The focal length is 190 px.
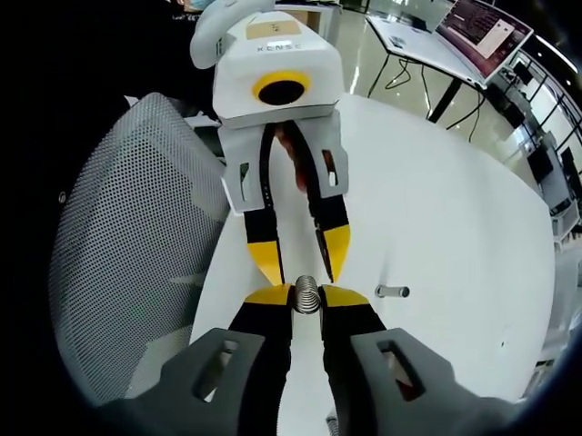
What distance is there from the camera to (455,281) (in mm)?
218

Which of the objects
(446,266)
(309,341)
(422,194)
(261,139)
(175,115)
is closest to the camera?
(261,139)

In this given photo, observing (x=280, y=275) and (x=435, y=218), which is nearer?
(x=280, y=275)

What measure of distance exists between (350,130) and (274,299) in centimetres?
32.0

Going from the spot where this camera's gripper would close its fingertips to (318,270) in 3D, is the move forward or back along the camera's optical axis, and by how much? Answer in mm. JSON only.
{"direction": "forward", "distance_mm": 98}

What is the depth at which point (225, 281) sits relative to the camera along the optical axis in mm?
211

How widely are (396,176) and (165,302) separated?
15.23 inches

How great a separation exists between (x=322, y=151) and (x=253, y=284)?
0.169 meters

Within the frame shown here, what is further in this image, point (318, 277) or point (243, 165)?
point (318, 277)

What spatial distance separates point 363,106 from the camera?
353 millimetres

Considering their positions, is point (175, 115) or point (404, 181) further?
point (404, 181)

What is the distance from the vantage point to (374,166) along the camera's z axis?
0.293 meters

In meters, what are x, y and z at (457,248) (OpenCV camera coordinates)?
(0.269, 0.064, 0.240)

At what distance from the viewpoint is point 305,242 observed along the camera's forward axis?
237 millimetres

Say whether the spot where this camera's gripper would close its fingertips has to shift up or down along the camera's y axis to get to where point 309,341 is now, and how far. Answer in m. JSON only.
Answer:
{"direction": "down", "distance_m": 0.089}

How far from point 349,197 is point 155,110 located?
0.264 metres

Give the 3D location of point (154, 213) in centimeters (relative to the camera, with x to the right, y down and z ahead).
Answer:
(-15.6, 0.3, 16.5)

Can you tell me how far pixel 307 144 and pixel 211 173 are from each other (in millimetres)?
163

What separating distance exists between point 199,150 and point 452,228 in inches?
15.68

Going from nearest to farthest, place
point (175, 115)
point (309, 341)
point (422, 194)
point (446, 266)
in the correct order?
point (175, 115) → point (309, 341) → point (446, 266) → point (422, 194)

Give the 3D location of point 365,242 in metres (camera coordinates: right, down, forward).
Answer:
(0.087, 0.041, 0.241)

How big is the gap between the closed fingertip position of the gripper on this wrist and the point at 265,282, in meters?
0.101

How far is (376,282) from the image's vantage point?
21.8cm

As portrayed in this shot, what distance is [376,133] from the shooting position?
323mm

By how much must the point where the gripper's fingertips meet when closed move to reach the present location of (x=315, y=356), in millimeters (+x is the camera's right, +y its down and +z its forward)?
(15, 108, 51)

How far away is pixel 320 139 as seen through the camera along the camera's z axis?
4.78 inches

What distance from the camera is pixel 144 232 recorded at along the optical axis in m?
0.156
